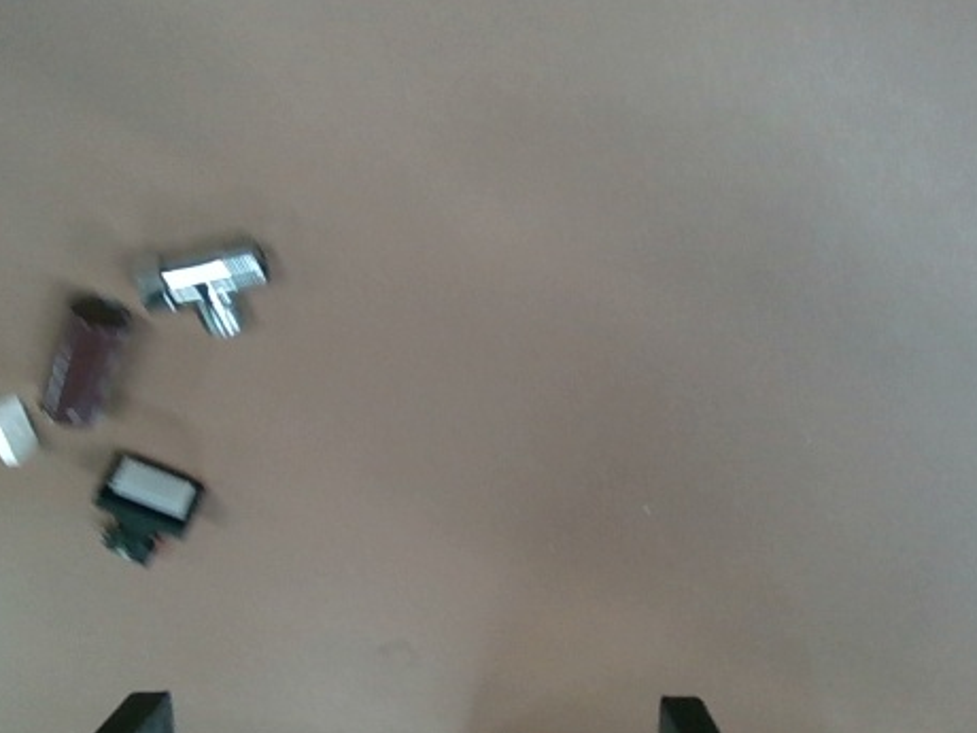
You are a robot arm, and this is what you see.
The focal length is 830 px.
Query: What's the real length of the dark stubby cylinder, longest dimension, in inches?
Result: Roughly 2.6 in
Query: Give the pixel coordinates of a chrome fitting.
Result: <209, 287>
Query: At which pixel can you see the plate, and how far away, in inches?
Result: No plate visible
